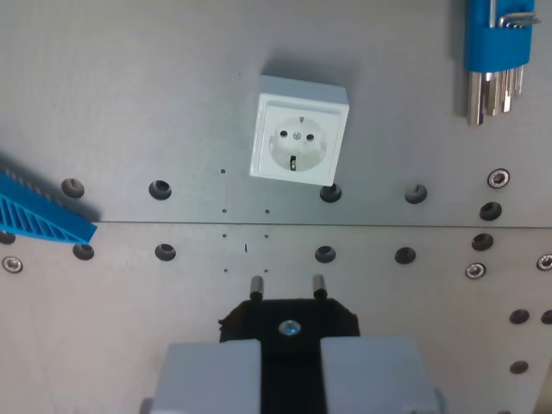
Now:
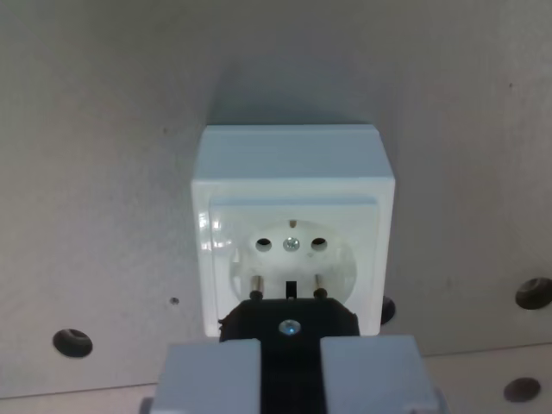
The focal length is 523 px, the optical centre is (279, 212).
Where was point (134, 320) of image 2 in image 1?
[198, 180]
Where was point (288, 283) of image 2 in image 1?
[292, 156]
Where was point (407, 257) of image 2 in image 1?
[351, 163]
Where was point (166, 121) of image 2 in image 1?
[240, 69]
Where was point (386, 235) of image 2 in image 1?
[342, 132]
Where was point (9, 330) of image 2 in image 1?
[125, 177]
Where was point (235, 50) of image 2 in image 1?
[282, 39]
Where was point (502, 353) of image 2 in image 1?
[396, 229]
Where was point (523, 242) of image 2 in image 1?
[411, 162]
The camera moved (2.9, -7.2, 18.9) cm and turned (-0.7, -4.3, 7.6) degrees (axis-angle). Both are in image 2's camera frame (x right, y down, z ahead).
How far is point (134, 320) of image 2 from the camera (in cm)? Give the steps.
Same point in image 1: (198, 180)
Lens distortion: small
With the camera's turn undone = (198, 180) rotated by (0.7, 4.3, -7.6) degrees = (234, 182)
Disparity in y = 182 − 320 = -138 px
Pixels from centre = 182 − 212 = -30 px
Depth = (focal length × move down − pixels from centre × move ahead) / disparity = (523 × (-7.2) − (-30) × 18.9) / (-138) = (-3765.6 − (-567)) / (-138) = -3198.6 / (-138) = 23.2 cm
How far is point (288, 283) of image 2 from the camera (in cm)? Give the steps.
Same point in image 1: (292, 156)
Lens distortion: small
With the camera's turn undone = (292, 156) rotated by (0.7, 4.3, -7.6) degrees = (323, 145)
Disparity in y = 145 − 283 = -138 px
Pixels from centre = 145 − 212 = -67 px
Depth = (focal length × move down − pixels from centre × move ahead) / disparity = (523 × (-7.2) − (-67) × 18.9) / (-138) = (-3765.6 − (-1266.3)) / (-138) = -2499.3 / (-138) = 18.1 cm
